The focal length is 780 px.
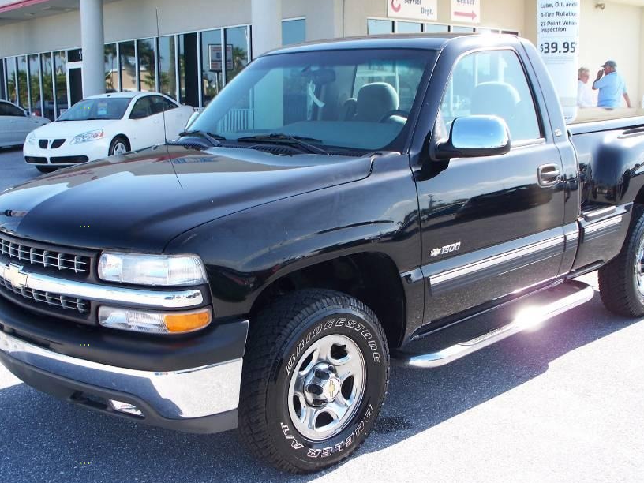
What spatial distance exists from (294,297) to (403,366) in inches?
30.8

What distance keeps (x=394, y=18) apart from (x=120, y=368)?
16240mm

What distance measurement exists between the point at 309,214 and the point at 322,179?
8.6 inches

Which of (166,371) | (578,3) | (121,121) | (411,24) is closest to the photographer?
(166,371)

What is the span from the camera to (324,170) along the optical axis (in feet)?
11.0

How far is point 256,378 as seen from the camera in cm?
303

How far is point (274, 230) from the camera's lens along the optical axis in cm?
304

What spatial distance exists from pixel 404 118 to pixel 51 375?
2.00 metres

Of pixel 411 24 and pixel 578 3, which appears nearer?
pixel 578 3

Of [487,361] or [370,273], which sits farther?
[487,361]

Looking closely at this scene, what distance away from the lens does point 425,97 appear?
3.81 meters

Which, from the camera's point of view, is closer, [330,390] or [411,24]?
[330,390]

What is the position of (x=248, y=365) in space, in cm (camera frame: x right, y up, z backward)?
(-29, -49, -305)

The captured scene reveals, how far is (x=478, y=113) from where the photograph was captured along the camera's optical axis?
418 cm

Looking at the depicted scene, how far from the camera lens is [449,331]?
526 centimetres

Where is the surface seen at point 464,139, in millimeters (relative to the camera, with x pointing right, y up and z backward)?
(654, 469, -3569)

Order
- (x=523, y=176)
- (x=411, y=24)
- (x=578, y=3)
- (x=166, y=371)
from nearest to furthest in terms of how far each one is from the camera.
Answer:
(x=166, y=371) → (x=523, y=176) → (x=578, y=3) → (x=411, y=24)

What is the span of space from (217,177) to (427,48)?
138 centimetres

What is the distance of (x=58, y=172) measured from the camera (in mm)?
4037

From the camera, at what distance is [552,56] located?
11.4m

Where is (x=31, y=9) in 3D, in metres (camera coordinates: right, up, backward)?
(-9.03, 7.21, -24.30)

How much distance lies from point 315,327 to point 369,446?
2.72ft

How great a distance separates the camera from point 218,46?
64.6 feet
